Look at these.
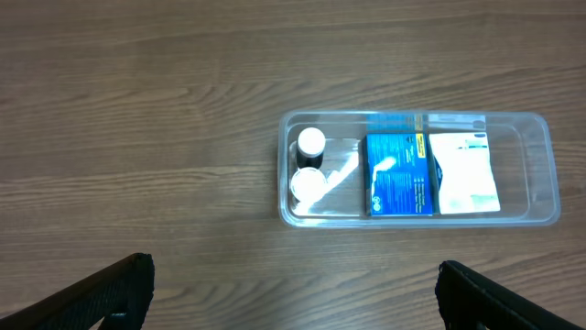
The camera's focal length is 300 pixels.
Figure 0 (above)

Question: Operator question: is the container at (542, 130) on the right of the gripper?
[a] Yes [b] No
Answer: [a]

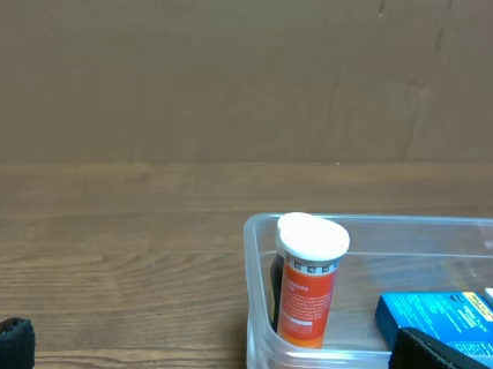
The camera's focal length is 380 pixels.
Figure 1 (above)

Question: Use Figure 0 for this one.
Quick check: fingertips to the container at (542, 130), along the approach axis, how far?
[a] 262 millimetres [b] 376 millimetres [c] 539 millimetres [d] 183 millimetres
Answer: [a]

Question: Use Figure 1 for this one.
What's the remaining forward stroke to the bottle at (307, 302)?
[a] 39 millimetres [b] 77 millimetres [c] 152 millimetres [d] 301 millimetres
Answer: [b]

